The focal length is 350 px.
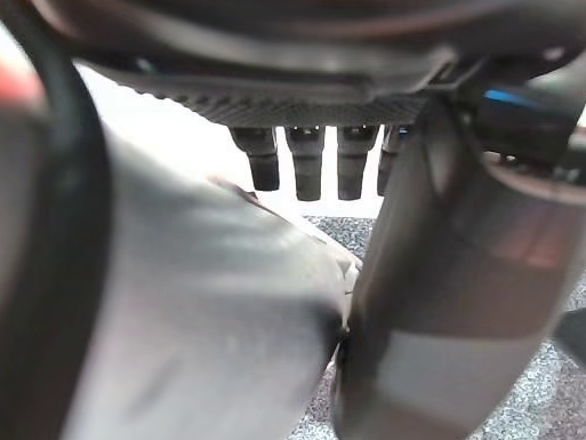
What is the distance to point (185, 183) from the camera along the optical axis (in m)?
0.082

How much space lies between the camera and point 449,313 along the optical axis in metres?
0.074

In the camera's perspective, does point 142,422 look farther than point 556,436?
No

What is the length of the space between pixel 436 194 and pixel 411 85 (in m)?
0.023

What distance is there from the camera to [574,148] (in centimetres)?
5.6

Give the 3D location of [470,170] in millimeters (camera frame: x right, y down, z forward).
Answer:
(33, -9, 61)

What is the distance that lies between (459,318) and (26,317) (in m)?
0.076

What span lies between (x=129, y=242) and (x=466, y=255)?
62mm

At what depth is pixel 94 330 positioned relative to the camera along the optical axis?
5.6cm

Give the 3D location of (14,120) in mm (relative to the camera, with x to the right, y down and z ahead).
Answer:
(-37, -13, 51)

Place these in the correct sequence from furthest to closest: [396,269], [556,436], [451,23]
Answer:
[556,436]
[396,269]
[451,23]

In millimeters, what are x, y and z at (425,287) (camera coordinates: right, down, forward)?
(30, 15, 75)

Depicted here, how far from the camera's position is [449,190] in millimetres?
65

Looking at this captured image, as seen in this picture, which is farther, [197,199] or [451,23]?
[197,199]

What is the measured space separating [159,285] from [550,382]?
537 millimetres

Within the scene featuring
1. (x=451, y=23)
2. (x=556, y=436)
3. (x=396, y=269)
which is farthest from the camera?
(x=556, y=436)

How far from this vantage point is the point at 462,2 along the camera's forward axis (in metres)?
0.044

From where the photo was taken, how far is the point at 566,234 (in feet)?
0.190

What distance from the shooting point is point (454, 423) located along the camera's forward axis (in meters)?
0.092

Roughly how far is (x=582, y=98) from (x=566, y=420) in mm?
545

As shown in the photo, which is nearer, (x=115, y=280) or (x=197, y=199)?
(x=115, y=280)

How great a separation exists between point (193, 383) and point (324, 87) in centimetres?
6.0

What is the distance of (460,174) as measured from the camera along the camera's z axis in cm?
6.2
